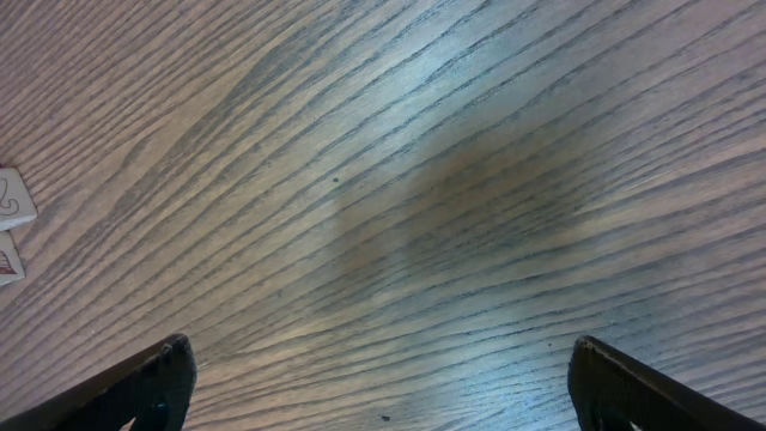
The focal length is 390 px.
Measured along the approach axis, the fingertips are short of the block near (25, 208) by 122 millimetres.
The left/right gap between the gripper fingers and the block near (25, 208) measures 197 millimetres to the left.
